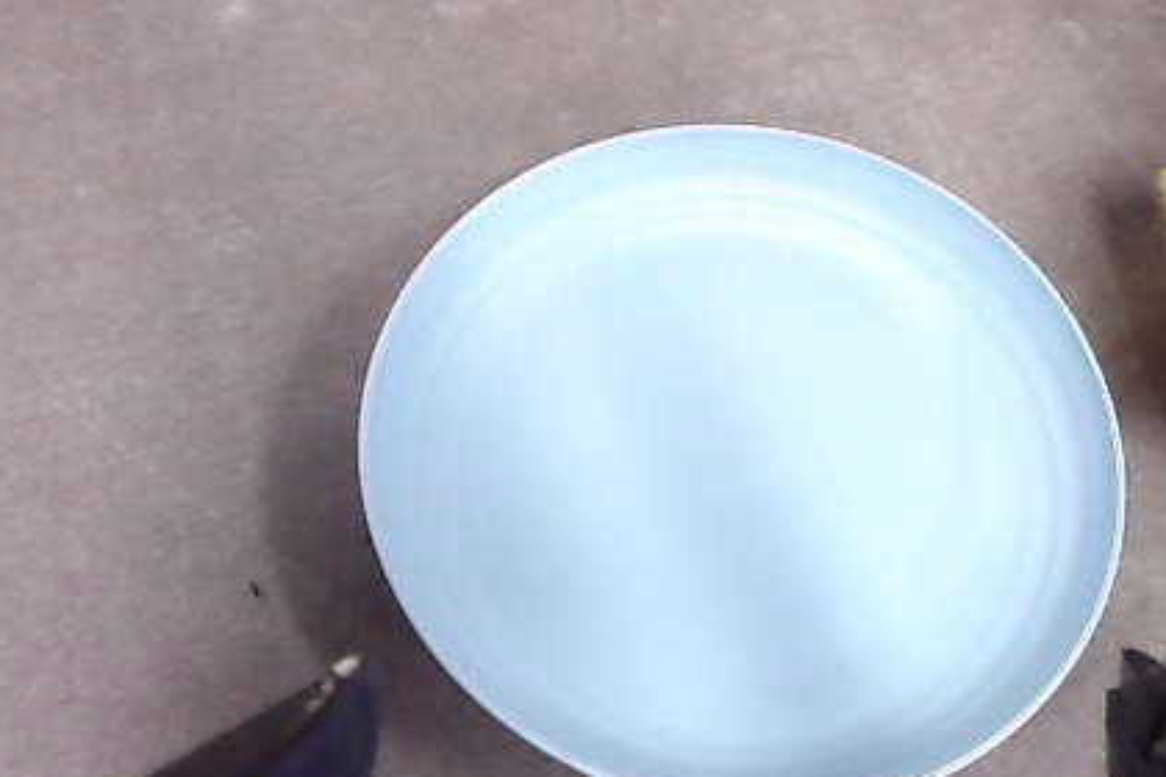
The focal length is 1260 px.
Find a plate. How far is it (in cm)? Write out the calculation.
Location: (739, 473)
Edge pixels: (359, 470), (1122, 470)
Size in pixels = 1122 − 359 = 763 px
Actual size ≈ 20.0 cm
Depth = focal length × actual size / size in pixels = 1260 × 20.0 / 763 = 33.0 cm
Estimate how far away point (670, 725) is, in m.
0.314
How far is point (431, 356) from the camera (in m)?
0.342
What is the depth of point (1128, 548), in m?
0.360
